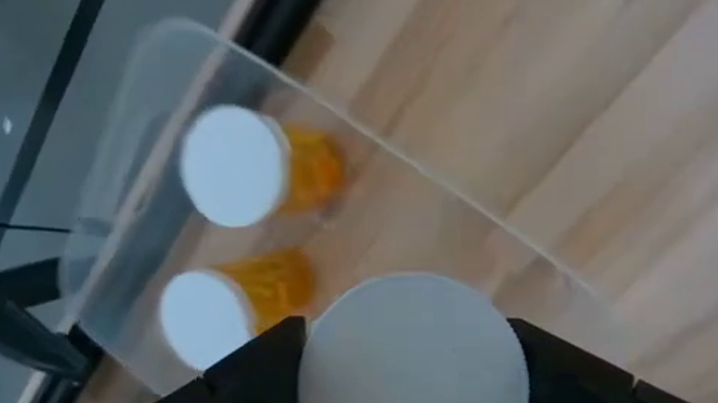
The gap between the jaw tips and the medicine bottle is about 2.3 centimetres.
